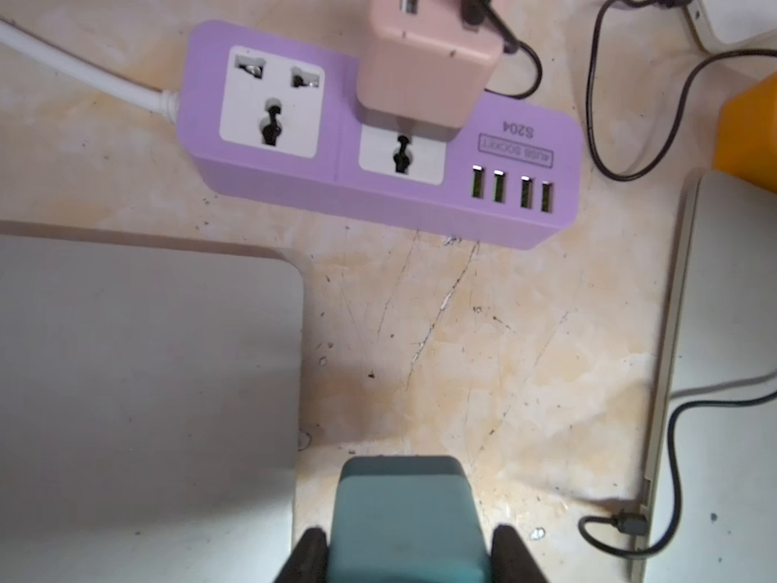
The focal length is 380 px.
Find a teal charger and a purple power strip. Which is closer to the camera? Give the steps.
Teal charger: pixel (406, 537), depth: about 9.2 cm
Purple power strip: pixel (518, 139), depth: about 15.5 cm
Compare the depths: 9.2 < 15.5
Closer: teal charger
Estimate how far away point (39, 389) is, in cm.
13.3
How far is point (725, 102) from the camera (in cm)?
21.8
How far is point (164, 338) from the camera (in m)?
0.142
